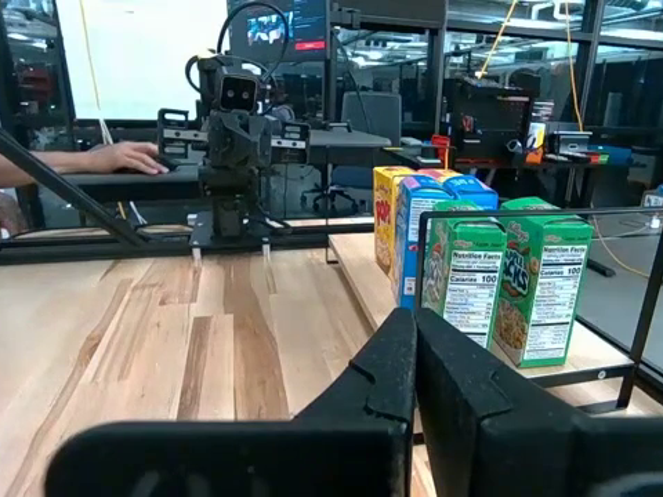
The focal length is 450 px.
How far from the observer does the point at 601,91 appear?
4185 millimetres

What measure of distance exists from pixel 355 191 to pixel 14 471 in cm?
352.9

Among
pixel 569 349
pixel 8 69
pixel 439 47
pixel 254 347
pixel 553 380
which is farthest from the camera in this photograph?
pixel 439 47

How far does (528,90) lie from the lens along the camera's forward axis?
2.290 m

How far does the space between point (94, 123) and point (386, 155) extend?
106.18 inches

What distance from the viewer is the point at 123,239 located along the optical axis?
71.2 cm

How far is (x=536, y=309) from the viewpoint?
1.058 ft

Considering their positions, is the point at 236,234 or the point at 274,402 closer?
the point at 274,402

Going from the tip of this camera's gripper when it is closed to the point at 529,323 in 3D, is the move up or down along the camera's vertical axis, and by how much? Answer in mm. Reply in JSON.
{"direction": "down", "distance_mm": 39}

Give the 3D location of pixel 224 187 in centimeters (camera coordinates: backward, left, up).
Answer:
(-71.4, 16.5, 9.6)

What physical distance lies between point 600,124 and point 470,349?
16.992 feet

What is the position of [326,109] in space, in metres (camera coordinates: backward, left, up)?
(-1.463, 0.012, 0.454)

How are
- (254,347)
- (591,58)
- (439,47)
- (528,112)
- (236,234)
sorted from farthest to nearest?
(591,58) > (439,47) > (528,112) > (236,234) > (254,347)

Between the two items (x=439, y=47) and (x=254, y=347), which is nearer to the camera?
(x=254, y=347)

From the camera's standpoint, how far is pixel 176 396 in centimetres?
39.4

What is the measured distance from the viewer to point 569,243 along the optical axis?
1.006 feet

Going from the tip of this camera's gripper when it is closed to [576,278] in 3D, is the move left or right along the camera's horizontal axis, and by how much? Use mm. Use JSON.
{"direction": "right", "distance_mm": 163}

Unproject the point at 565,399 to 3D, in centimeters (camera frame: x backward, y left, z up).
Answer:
(-37.1, -20.6, -13.3)

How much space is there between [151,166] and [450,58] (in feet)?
10.878

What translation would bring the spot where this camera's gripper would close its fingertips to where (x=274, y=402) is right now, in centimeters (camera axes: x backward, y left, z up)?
(-27.6, 6.9, -11.2)

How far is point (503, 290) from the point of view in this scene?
355mm

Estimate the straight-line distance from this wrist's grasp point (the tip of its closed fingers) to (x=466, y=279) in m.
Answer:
0.211

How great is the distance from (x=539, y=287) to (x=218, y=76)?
1.557ft

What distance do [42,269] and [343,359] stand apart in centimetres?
48.5

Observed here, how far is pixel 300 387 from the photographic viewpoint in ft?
1.317

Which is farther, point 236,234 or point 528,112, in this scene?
point 528,112

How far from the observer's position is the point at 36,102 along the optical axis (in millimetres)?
3179
